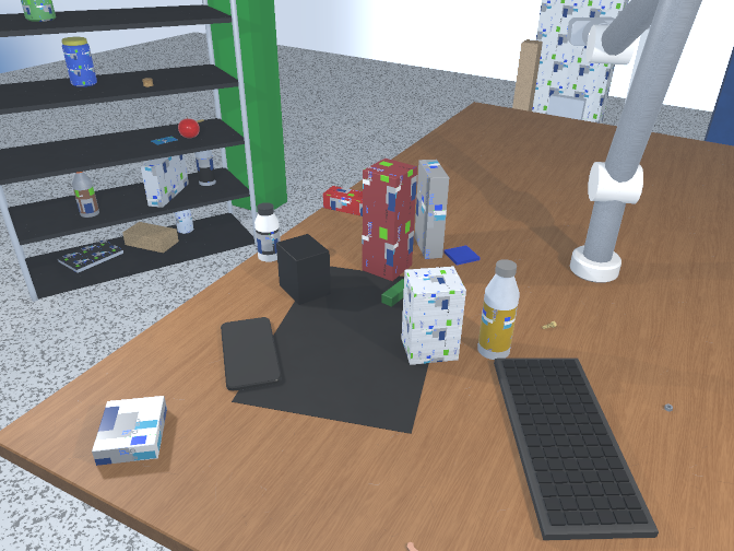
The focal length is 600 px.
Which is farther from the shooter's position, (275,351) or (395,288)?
(395,288)

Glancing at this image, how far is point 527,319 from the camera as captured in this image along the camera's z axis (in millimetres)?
1017

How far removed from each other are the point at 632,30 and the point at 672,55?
0.596 feet

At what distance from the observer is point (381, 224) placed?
1.069 metres

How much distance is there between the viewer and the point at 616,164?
1001mm

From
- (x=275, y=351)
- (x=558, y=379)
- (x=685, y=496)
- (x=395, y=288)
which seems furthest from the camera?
(x=395, y=288)

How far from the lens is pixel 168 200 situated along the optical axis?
241.1 centimetres

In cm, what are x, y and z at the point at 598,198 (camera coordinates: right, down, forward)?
(40.8, -13.6, 104.5)

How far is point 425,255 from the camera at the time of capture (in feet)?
3.876

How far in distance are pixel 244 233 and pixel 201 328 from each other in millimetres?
1719

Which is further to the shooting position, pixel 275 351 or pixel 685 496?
pixel 275 351

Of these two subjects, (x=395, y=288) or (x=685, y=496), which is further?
(x=395, y=288)

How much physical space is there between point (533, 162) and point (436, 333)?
3.014 feet

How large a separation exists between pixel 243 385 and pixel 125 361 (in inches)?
7.69

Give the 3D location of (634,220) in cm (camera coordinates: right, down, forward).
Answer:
(60.9, -12.6, 134.4)

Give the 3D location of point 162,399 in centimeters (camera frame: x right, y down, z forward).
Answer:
(-27.0, 16.4, 81.7)

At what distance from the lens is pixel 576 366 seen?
0.888 m

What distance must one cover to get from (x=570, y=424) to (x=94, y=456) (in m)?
0.599

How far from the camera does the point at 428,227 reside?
1.150m

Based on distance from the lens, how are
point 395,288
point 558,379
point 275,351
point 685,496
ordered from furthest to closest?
point 395,288
point 275,351
point 558,379
point 685,496

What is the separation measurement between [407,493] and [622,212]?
2.144 ft

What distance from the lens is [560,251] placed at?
1.217 metres

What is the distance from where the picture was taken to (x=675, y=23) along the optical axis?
81.2cm
